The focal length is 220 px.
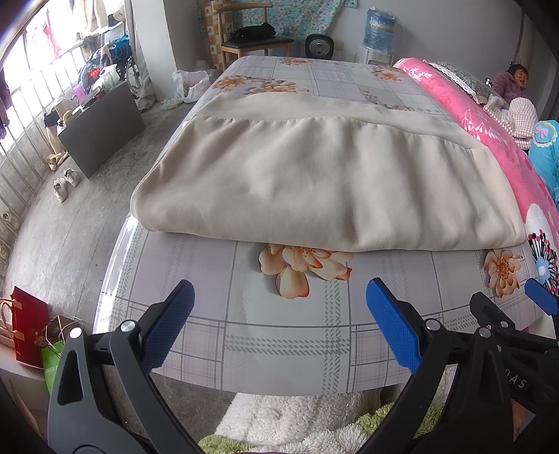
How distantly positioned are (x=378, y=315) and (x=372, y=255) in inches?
4.01

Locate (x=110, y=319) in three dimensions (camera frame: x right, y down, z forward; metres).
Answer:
(-0.173, 0.098, 0.151)

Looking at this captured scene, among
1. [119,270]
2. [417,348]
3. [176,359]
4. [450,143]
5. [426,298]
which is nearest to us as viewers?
[417,348]

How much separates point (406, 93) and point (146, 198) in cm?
59.4

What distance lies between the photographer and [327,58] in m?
1.374

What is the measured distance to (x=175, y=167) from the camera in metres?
0.215

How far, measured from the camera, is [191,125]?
24.7 cm

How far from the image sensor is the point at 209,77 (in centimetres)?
125.4

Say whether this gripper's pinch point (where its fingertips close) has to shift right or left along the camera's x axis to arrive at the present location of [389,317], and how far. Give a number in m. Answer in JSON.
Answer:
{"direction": "right", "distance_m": 0.048}

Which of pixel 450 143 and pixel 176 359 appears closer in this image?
pixel 176 359

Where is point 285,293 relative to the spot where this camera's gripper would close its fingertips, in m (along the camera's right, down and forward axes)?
(0.005, 0.022, 0.037)

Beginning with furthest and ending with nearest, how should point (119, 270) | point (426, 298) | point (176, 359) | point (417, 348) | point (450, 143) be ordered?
1. point (450, 143)
2. point (119, 270)
3. point (426, 298)
4. point (176, 359)
5. point (417, 348)

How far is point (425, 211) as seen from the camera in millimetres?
181

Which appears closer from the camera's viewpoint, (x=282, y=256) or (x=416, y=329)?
(x=416, y=329)

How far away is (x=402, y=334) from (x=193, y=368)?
15.3 centimetres

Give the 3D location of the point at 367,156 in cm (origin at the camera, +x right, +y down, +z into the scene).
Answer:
(9.4, -7.2, 21.1)

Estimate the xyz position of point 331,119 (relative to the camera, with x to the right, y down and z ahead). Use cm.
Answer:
(6.3, -12.7, 23.7)

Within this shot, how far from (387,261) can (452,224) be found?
0.091 meters

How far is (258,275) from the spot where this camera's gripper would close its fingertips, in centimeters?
4.9

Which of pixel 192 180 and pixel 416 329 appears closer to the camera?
pixel 416 329

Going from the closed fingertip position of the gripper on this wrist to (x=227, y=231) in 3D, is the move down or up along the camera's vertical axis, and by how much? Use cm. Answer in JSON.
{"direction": "up", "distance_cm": 2.7}

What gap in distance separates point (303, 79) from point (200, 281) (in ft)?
1.534

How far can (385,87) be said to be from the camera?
1.374 ft

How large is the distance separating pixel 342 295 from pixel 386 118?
0.272 metres

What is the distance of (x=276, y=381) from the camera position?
0.131 metres

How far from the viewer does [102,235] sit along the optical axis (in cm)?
76.1

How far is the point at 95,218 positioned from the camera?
814 millimetres
